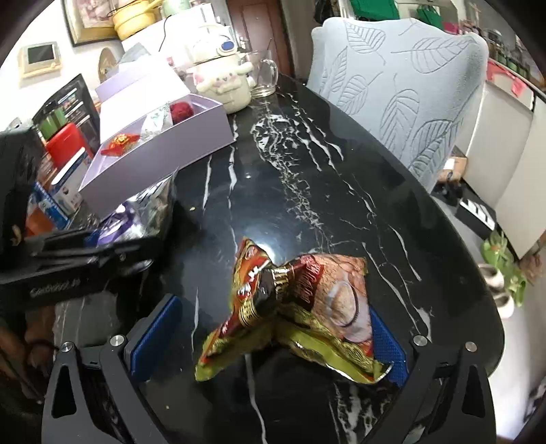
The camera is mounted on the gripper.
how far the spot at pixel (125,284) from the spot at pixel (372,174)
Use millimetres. About 252 millimetres, straight-line.
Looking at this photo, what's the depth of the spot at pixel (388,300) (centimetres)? The camera is 11.1 centimetres from the spot at pixel (388,300).
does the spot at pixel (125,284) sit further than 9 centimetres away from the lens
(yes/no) yes
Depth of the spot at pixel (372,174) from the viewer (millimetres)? The camera is 181 millimetres from the spot at pixel (372,174).
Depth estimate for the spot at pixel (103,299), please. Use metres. Looks like 0.146 metres.
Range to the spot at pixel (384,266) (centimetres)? About 12.5 centimetres from the camera.
